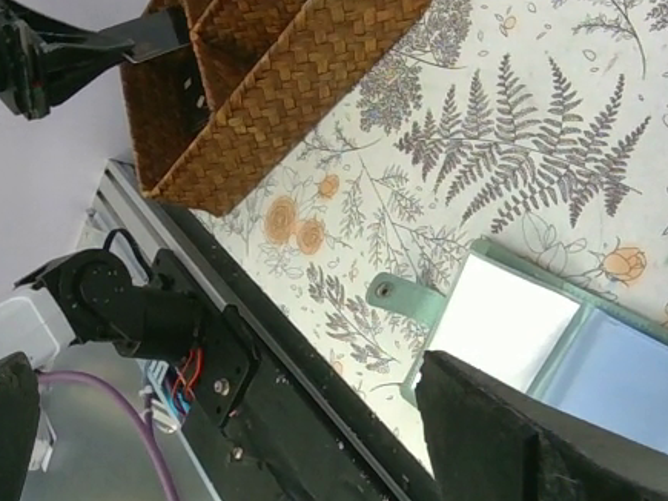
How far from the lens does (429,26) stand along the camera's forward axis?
456 mm

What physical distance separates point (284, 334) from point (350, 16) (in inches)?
9.04

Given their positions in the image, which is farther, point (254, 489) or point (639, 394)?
point (254, 489)

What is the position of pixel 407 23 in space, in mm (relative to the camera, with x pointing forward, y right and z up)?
(461, 47, 150)

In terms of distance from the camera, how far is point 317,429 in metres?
0.458

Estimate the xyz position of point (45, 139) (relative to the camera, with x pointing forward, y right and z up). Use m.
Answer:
(0.738, -0.336, 0.131)

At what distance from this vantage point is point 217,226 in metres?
0.596

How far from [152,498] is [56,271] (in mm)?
246

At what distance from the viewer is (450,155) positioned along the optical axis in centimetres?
42.3

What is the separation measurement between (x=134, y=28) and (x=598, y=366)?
42.8 cm

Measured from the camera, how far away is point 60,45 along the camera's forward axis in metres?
0.470

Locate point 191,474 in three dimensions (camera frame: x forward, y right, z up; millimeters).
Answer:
(555, -123, -193)

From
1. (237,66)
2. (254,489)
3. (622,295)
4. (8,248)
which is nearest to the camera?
(622,295)

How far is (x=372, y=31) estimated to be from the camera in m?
0.456

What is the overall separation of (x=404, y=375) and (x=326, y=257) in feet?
0.365

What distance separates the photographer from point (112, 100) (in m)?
0.761

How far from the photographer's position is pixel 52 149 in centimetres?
75.1

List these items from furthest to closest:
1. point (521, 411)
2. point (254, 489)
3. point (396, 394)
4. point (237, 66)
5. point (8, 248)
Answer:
point (8, 248), point (237, 66), point (254, 489), point (396, 394), point (521, 411)

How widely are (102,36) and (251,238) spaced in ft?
0.661

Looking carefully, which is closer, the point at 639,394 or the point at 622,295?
the point at 639,394

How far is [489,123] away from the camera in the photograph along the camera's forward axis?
1.339 ft

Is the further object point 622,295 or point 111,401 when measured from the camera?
point 111,401

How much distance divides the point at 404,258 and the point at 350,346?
0.070 meters
